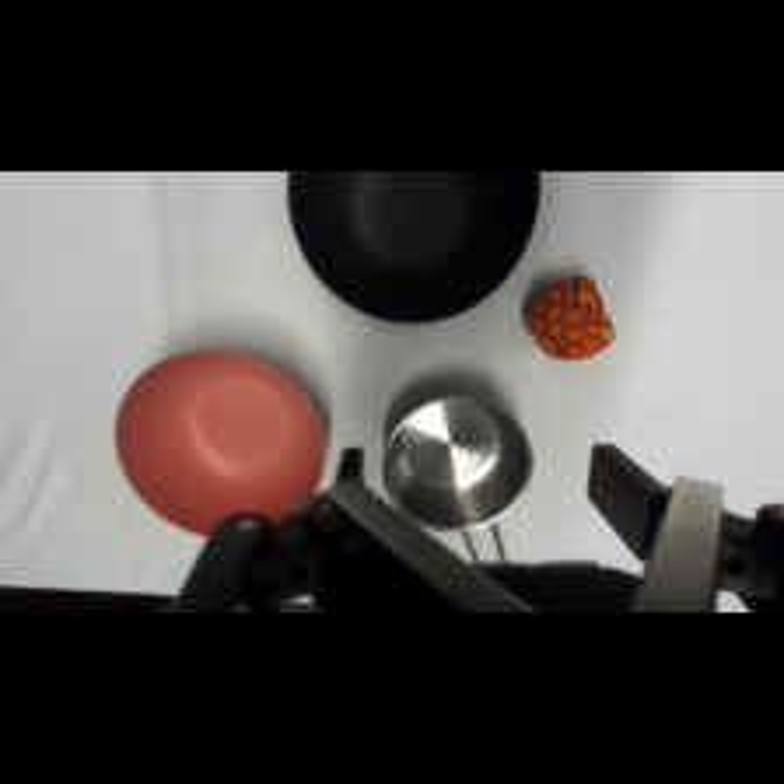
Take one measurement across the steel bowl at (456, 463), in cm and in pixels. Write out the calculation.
Physical span ~ 12.8 cm
Edge pixels: (408, 417), (505, 513)
Span in pixels = sqrt((505 - 408)**2 + (513 - 417)**2) = 136 px
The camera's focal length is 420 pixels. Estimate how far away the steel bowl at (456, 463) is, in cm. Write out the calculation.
Distance = focal length * physical span / span in pixels = 420 * 12.8 / 136 = 39.5 cm
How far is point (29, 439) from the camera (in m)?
0.411
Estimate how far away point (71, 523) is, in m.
0.440
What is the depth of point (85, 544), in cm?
44.8
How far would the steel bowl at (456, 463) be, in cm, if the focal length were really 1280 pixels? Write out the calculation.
Distance = focal length * physical span / span in pixels = 1280 * 12.8 / 136 = 120.5 cm
